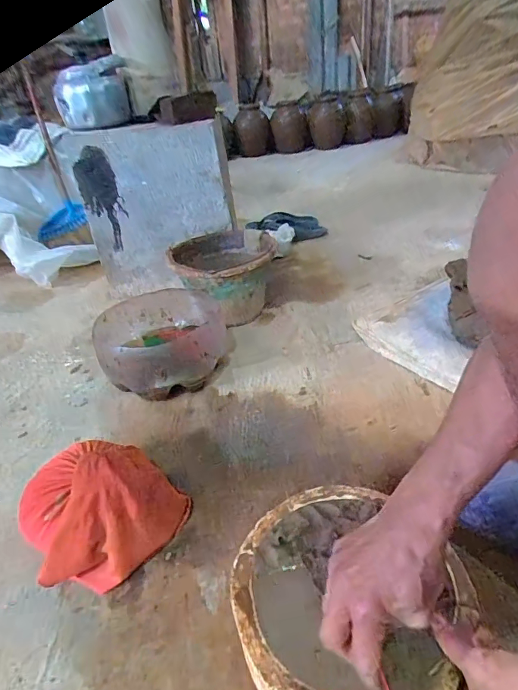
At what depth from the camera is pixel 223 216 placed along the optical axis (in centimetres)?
106.7

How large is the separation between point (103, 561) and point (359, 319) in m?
0.683

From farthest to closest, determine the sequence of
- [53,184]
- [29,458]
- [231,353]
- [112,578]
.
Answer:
[53,184] → [231,353] → [29,458] → [112,578]

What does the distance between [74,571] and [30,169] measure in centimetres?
139.9

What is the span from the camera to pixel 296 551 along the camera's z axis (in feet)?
1.554

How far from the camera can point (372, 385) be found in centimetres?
77.5

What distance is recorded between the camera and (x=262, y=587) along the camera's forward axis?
522mm

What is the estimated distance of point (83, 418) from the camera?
0.779 m

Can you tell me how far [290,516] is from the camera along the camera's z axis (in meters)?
0.514

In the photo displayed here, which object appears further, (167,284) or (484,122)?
(484,122)

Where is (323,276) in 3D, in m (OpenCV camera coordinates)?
(0.177, -0.189, 1.196)

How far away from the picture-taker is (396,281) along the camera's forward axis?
1.093 m

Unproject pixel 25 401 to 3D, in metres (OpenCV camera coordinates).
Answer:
(-0.458, 0.111, 0.846)

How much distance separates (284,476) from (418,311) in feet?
1.670

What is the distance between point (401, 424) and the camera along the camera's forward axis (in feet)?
2.234

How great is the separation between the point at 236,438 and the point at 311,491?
7.94 inches

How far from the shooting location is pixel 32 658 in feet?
1.492

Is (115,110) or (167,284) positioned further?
(167,284)

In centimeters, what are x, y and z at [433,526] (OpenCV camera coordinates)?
(14.1, 14.6, 34.8)

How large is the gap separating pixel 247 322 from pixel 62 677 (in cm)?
72.6

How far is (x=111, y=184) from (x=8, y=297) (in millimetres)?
510

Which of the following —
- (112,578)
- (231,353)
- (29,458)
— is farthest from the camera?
(231,353)
